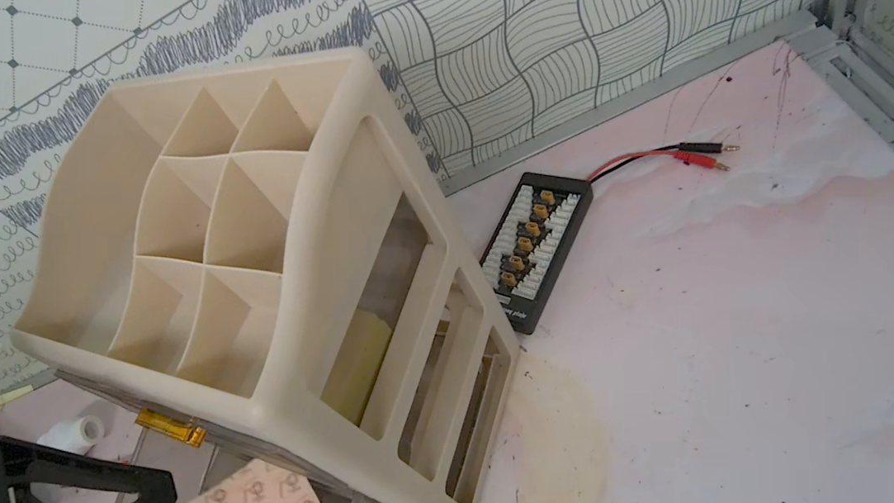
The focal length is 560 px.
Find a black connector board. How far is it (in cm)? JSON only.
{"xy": [547, 206], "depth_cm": 50.6}
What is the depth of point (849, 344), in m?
0.37
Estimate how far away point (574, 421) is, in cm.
41.8
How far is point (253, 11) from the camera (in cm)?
45.1
